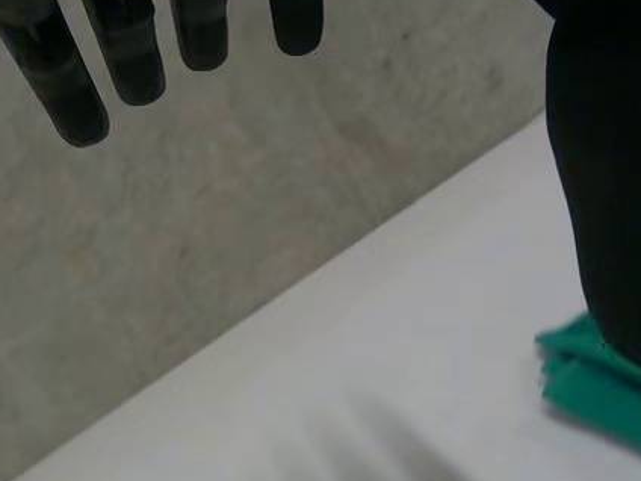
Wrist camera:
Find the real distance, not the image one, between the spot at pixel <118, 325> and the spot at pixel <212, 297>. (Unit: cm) 10.4 centimeters
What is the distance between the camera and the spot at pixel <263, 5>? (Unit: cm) 64.4 centimeters
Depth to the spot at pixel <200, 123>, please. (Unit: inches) 25.1 inches
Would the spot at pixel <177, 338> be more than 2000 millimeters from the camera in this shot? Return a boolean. False
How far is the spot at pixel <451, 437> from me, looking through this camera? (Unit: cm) 27.7 centimeters
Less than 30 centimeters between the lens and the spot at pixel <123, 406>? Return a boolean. False
